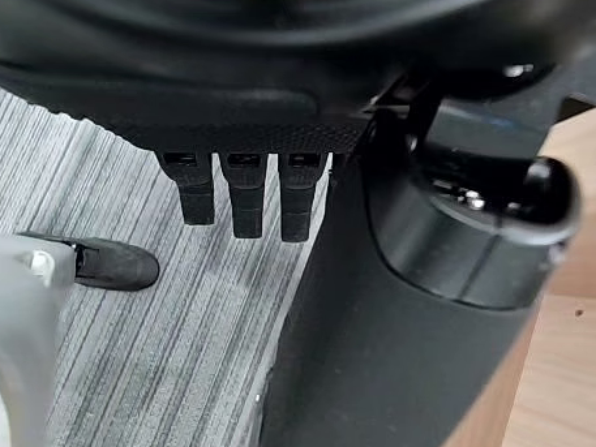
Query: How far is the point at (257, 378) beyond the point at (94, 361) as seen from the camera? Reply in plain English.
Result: Around 3.3 in deeper.
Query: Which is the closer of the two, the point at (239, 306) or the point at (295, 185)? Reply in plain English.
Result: Closer: the point at (295, 185)
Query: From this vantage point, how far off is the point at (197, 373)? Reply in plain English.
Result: Roughly 22.9 in.
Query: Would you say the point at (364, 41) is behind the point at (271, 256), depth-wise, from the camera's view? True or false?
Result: false
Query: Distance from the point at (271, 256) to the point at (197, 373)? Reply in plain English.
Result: It comes to 8.1 in.
